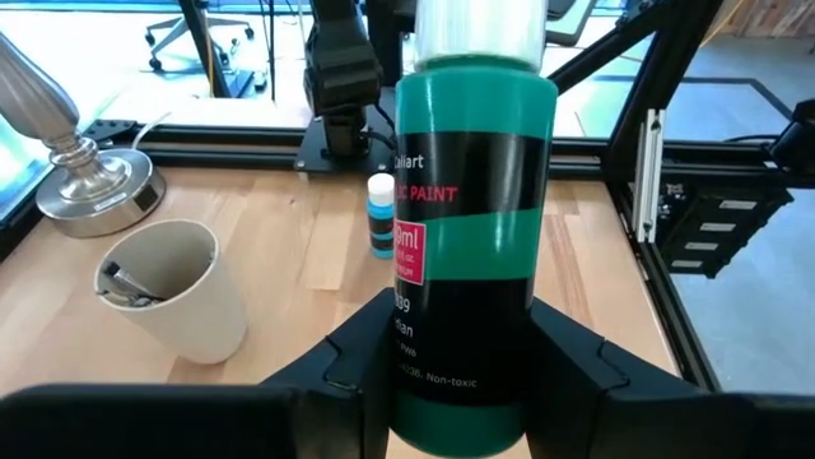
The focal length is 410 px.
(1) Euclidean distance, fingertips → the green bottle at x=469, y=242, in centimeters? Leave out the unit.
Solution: 3.7
